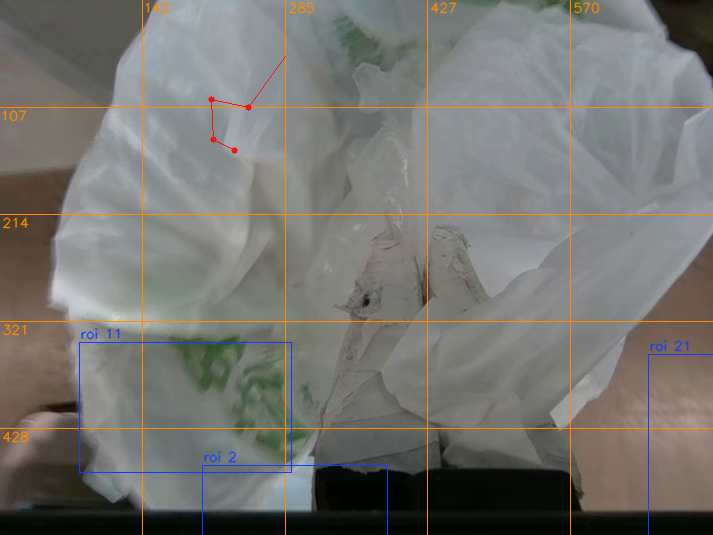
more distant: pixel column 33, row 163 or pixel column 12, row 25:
Pixel column 33, row 163
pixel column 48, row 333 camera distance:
83.2 centimeters
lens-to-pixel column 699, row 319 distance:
65.9 centimeters
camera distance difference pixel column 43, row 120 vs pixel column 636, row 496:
22.0 centimeters
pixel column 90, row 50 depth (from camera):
59.2 centimeters
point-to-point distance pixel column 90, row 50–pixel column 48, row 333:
49.0 centimeters
